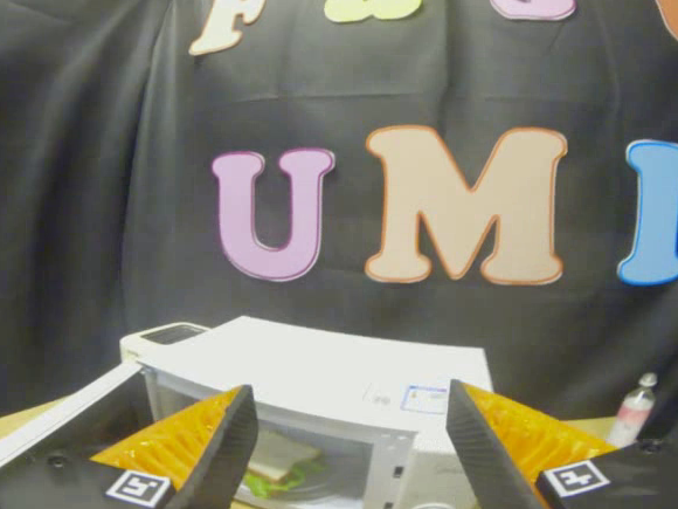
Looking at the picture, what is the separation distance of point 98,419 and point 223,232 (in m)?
0.563

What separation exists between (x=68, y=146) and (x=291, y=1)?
0.675 m

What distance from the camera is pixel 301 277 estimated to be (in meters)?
0.740

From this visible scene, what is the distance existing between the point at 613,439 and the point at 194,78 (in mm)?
1290

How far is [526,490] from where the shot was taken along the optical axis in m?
0.067

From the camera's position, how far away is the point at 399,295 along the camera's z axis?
678 mm

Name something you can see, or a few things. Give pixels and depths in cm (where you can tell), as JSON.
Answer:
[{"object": "open door", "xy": [46, 434]}, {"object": "sandwich", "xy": [279, 476], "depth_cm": 42.0}, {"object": "microwave", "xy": [344, 382], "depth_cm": 40.8}, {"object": "bottle", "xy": [631, 407], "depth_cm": 45.1}]

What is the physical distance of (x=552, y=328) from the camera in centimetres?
59.7

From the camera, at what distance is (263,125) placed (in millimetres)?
740

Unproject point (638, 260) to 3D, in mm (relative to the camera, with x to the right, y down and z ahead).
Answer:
(550, 22, 529)

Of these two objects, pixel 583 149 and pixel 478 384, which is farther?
pixel 583 149

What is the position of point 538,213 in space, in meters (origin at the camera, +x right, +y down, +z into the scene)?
(0.347, -0.077, 0.584)

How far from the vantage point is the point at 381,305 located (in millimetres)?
690

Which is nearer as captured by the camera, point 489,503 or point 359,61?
point 489,503

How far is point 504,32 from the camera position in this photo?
0.562 meters

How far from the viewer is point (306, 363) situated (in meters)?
0.452

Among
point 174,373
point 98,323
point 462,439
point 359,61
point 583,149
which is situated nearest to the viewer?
point 462,439

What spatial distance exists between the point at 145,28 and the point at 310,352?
1103 millimetres
